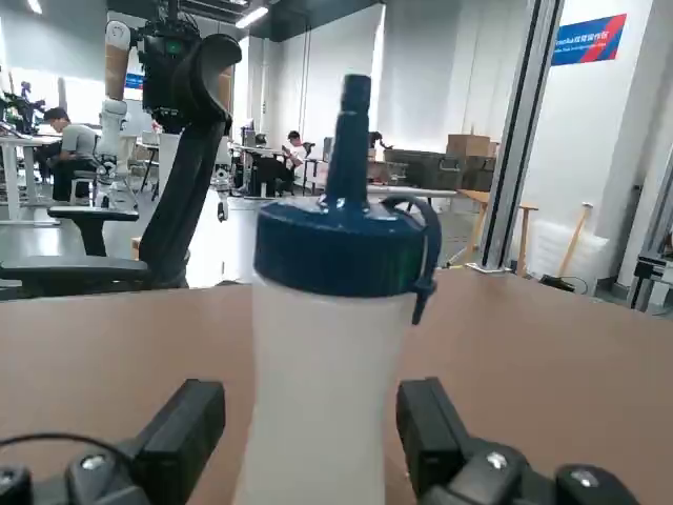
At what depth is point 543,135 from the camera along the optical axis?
337.8 centimetres

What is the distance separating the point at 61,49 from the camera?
17.601 feet

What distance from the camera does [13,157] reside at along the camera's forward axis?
3575 mm

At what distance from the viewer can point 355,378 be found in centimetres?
11.5

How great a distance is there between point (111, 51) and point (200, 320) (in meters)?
1.69

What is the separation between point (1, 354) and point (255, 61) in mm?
6301

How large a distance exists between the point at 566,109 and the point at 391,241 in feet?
12.38

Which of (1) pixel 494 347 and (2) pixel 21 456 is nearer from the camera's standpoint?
(2) pixel 21 456

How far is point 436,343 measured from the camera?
41.1 cm

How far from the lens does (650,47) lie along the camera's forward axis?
9.229ft

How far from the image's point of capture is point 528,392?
33.3cm

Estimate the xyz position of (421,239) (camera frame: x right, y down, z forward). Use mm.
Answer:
(22, -5, 111)

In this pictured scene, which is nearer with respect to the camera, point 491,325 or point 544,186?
point 491,325

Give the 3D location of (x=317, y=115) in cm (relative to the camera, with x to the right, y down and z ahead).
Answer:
(-33.0, -206.5, 592.3)

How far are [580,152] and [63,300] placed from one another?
3.58 meters

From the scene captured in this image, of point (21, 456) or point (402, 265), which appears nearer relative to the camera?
point (402, 265)

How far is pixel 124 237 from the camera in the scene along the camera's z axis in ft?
11.14
